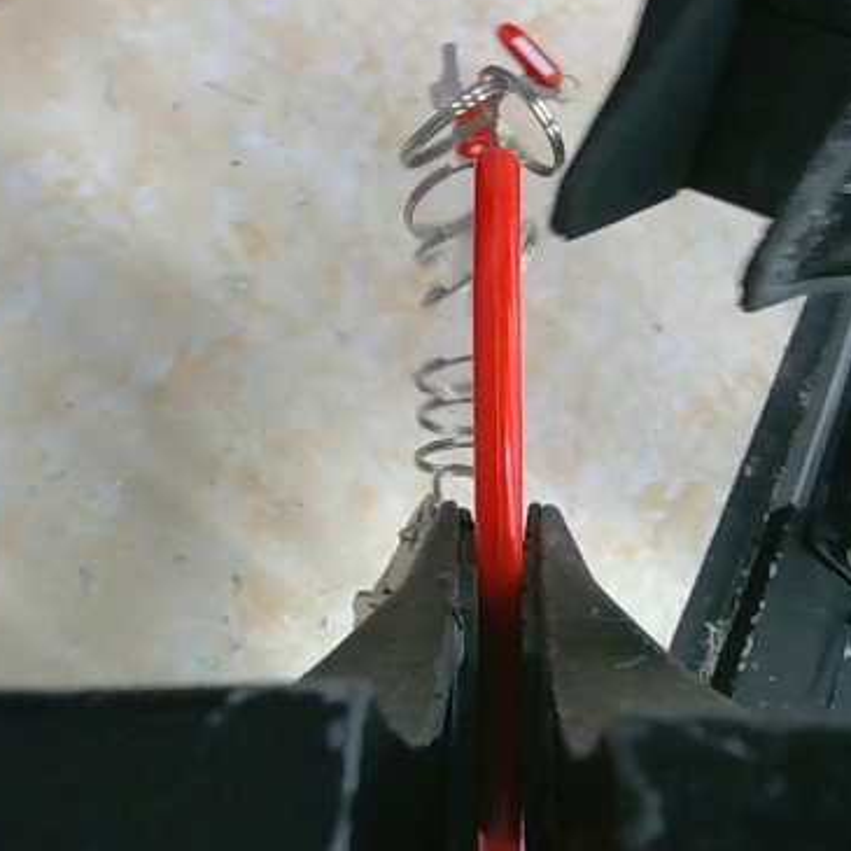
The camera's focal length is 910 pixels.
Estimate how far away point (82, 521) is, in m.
0.322
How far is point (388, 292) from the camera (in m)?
0.431
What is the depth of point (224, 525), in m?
0.349
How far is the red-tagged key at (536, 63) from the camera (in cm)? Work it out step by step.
Actual span ≈ 5.0 cm
Edge pixels: (500, 26), (559, 86)
Span in pixels = √((559 − 500)² + (86 − 26)²) = 84 px
Distance from the camera = focal length × actual span ÷ span in pixels = 910 × 5.0 ÷ 84 = 54.2 cm
